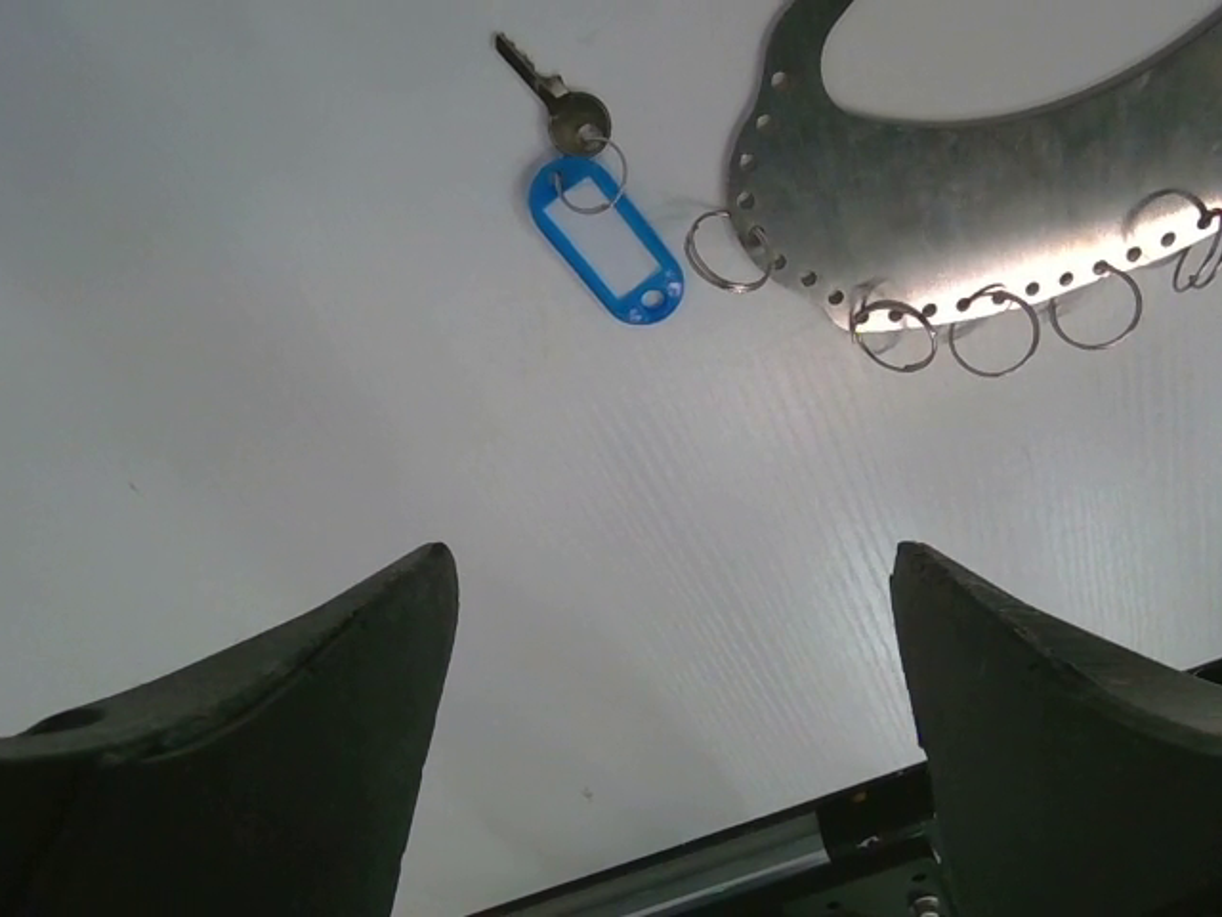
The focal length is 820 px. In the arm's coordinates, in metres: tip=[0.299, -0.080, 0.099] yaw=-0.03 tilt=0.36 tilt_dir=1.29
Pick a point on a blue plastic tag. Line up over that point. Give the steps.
Blue plastic tag: pixel (640, 306)
Spot straight below the gripper: (645, 360)
Gap right in the picture ≈ -0.001 m
Gap up in the picture ≈ 0.016 m
Picture right, in the arm's axes = (cos(yaw), sin(yaw)) = (cos(-0.03), sin(-0.03)) = (1.000, -0.030)
Picture up, in the arm's axes = (-sin(yaw), cos(yaw)) = (0.030, 1.000)
Move = gap right * picture right + gap up * picture up = -0.001 * (1.000, -0.030) + 0.016 * (0.030, 1.000) = (-0.001, 0.016) m
Goal = tip + move = (0.299, -0.080) + (-0.001, 0.016) = (0.298, -0.064) m
Distance to move = sqrt((-0.001)^2 + 0.016^2) = 0.016 m
Lined up before the move (within 0.02 m)? 0.016 < 0.02, so yes
